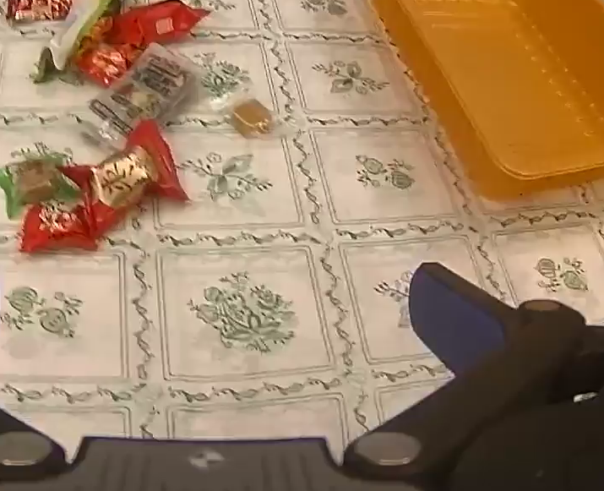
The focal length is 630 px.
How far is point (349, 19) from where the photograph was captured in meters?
0.47

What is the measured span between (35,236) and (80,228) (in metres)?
0.02

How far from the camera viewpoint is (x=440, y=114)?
1.344 feet

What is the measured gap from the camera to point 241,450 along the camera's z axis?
0.07m

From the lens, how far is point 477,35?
49.5 centimetres

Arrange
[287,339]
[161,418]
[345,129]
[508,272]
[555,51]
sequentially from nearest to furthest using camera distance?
[161,418] < [287,339] < [508,272] < [345,129] < [555,51]

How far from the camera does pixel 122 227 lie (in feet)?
1.07

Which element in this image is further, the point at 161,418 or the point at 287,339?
the point at 287,339

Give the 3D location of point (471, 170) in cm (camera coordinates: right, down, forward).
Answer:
(10.7, -4.4, 38.6)

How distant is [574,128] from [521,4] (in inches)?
5.99

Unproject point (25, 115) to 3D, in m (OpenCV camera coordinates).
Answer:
(-0.166, -0.075, 0.348)

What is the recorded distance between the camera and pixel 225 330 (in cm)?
30.8

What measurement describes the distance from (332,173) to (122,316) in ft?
0.50

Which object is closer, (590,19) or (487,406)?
(487,406)

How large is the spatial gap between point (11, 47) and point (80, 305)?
7.88 inches

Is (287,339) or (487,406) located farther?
(287,339)

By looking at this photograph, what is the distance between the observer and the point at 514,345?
0.09 meters

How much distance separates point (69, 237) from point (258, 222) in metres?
0.10

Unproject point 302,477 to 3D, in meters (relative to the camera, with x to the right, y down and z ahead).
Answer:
(0.001, 0.025, 0.063)

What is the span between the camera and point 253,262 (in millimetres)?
332

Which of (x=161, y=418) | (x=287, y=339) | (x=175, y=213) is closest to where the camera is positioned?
(x=161, y=418)

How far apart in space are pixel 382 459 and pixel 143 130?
11.55 inches

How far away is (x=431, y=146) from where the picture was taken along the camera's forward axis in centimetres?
40.9
